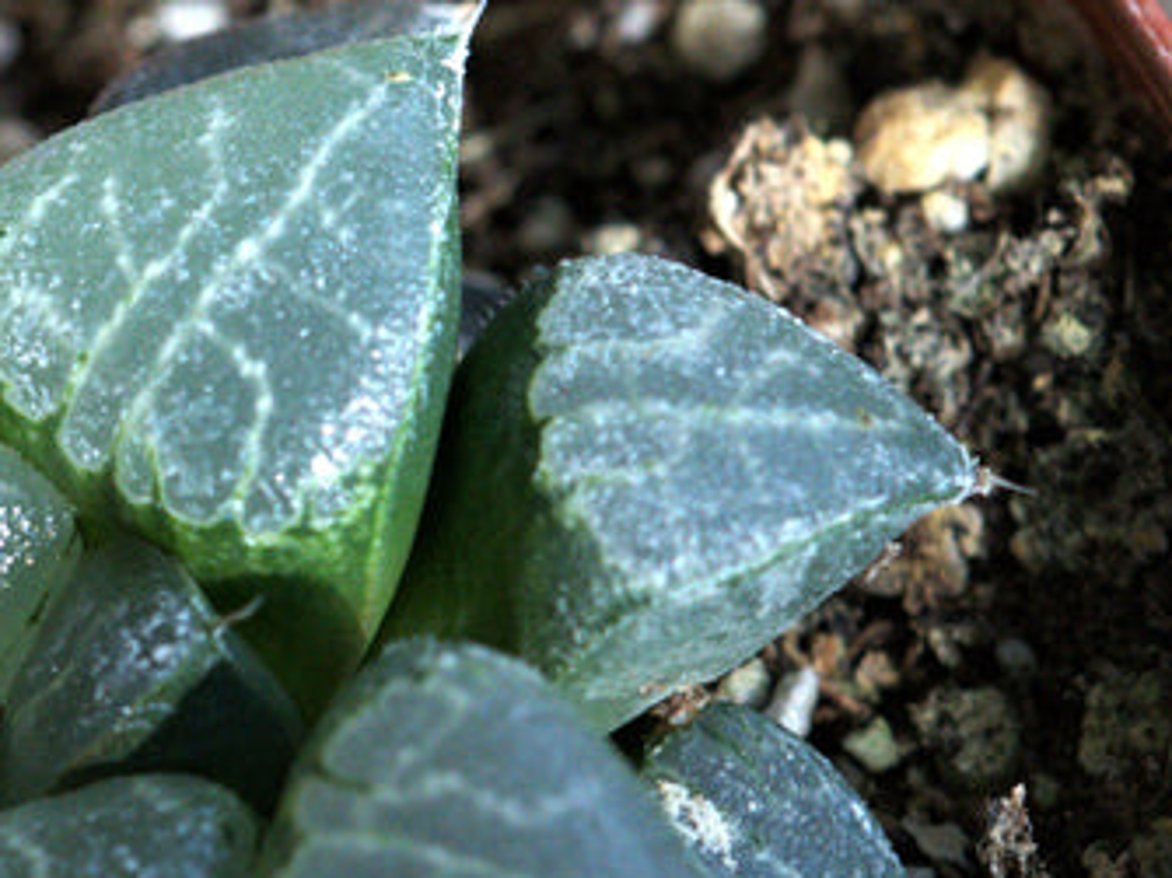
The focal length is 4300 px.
Who's closer to the camera, the small pebble in soil seen at [956, 134] or the thick succulent leaf seen at [232, 330]?
the thick succulent leaf
